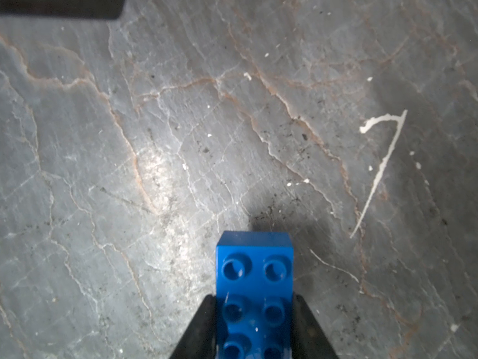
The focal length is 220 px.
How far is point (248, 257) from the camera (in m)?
0.089
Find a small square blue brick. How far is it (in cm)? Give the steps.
Location: (254, 256)
Opposite edges: (217, 302), (291, 302)
Apparent size = 291 - 217 = 74 px
Physical size ≈ 3.1 cm
Depth = focal length * physical size / apparent size = 220 * 3.1 / 74 = 9.2 cm
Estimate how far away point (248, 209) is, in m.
0.124
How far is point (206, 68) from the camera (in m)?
0.118
